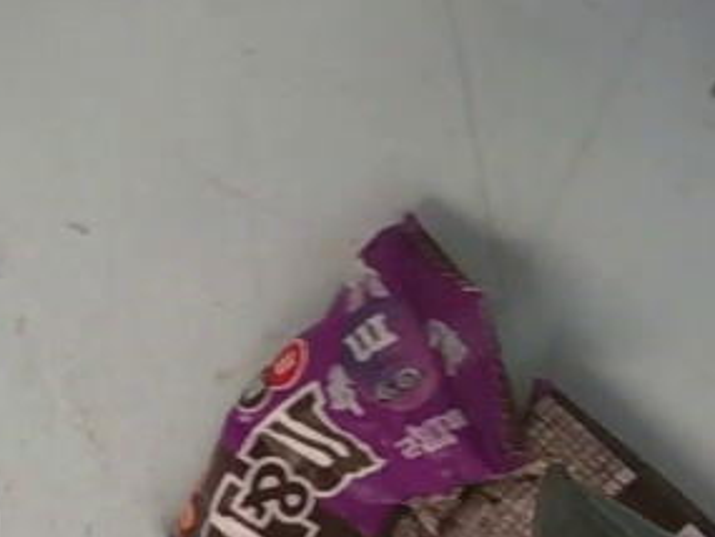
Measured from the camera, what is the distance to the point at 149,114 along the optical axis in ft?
0.915

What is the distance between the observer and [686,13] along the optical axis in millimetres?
207

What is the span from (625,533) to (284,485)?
0.386 ft

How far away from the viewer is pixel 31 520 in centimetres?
30.8

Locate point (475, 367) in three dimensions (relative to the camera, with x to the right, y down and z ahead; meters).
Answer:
(0.022, 0.019, 0.205)

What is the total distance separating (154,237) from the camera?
279mm

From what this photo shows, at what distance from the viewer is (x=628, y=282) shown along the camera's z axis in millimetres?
214

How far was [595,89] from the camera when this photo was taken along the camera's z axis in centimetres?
21.7

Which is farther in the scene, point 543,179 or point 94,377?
point 94,377

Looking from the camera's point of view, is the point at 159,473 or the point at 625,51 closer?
the point at 625,51

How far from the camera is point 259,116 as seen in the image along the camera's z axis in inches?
10.22

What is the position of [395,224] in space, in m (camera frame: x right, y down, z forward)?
(0.007, -0.009, 0.231)

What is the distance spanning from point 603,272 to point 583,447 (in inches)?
1.38

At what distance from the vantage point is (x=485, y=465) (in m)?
0.197

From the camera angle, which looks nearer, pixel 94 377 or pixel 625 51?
pixel 625 51

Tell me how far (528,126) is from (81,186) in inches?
5.06

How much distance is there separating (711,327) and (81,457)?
0.571 ft

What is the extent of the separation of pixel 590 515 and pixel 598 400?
93 millimetres

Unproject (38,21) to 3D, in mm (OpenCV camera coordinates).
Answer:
(-88, -68, 299)

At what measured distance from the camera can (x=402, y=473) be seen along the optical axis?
210 mm
